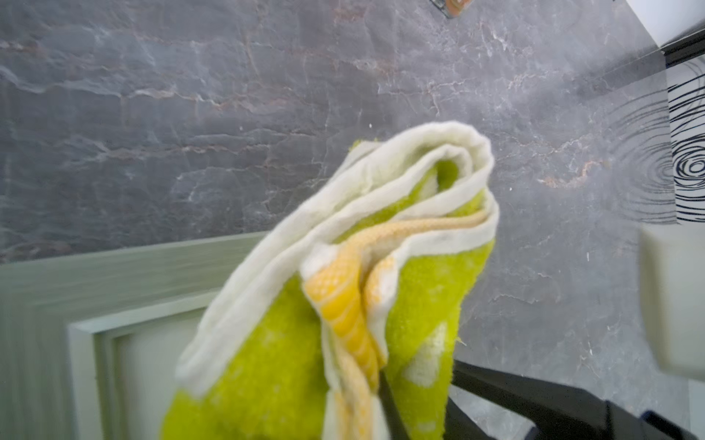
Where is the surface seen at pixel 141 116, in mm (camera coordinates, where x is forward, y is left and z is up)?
(91, 77, 37)

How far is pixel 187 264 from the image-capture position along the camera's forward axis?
9.4 cm

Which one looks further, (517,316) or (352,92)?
(517,316)

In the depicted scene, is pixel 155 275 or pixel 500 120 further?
pixel 500 120

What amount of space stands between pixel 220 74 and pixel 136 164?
0.155 ft

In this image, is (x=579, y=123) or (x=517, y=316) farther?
(x=579, y=123)

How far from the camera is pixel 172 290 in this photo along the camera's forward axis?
9.2cm

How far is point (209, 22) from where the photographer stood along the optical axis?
10.3 cm

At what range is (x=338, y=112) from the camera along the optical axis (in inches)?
5.05

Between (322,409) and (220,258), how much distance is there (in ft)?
0.211

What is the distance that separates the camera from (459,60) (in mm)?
176

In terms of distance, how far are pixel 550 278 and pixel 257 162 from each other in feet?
0.838

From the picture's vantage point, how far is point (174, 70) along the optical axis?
96 millimetres

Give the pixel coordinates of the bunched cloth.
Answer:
[342,266]

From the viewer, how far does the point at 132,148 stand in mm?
89

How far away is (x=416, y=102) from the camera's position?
0.506 feet

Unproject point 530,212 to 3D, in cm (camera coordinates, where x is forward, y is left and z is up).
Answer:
(20.9, -15.3, 0.8)

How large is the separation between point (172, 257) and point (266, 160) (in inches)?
2.02
